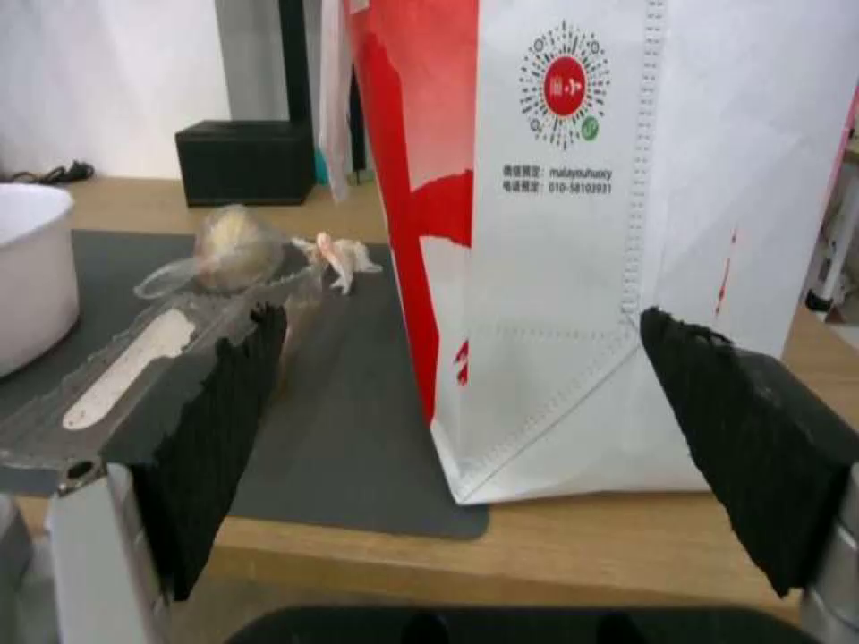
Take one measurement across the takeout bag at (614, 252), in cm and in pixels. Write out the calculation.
Physical span ≈ 25.3 cm
Edge pixels: (392, 252), (812, 252)
Span in pixels = 812 - 392 = 420 px
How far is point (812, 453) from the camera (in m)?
0.073
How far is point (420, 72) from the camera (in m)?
0.243
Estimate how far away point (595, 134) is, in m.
0.224
